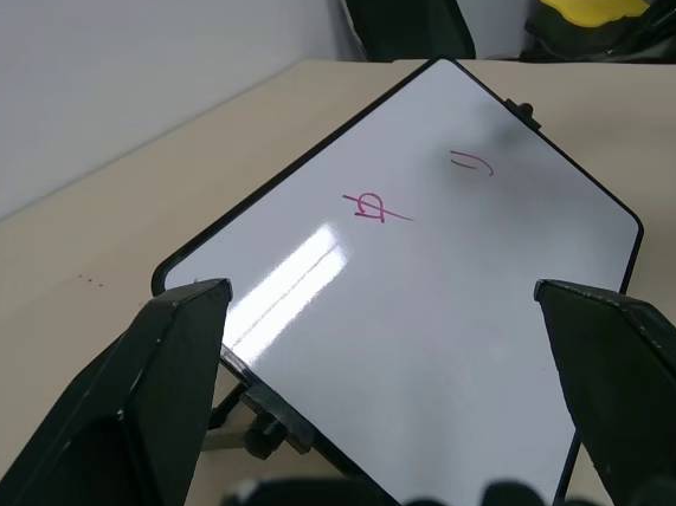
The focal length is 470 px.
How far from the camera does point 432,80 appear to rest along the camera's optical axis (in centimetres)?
33.3

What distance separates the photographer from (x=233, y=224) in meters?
0.218

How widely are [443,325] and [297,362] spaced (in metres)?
0.078

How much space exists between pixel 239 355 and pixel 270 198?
0.083 m

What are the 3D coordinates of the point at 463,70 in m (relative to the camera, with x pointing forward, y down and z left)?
(0.349, -0.138, -0.095)

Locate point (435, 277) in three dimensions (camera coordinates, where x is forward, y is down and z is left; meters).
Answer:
(0.245, 0.013, -0.051)

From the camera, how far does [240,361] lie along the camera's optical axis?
184 mm

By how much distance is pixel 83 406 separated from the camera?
6.0 centimetres

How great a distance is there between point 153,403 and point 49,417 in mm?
12

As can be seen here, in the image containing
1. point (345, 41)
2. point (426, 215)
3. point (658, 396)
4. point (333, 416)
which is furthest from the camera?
point (345, 41)

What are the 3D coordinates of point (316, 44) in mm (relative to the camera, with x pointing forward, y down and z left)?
(873, -392, 39)

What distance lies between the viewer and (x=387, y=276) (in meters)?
0.234

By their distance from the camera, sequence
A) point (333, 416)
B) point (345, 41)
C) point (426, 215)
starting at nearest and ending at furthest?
point (333, 416) → point (426, 215) → point (345, 41)

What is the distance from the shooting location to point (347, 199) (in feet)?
0.829

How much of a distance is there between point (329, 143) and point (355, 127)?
2.5 cm

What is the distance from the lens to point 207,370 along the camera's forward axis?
0.287 feet

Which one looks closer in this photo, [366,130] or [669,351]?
[669,351]

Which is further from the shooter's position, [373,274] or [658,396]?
[373,274]

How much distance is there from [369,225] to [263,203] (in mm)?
58

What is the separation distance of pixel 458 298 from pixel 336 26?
2.593 ft

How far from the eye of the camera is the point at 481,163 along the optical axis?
1.010 feet

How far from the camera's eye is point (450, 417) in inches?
7.92

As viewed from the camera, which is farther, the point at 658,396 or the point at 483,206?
the point at 483,206
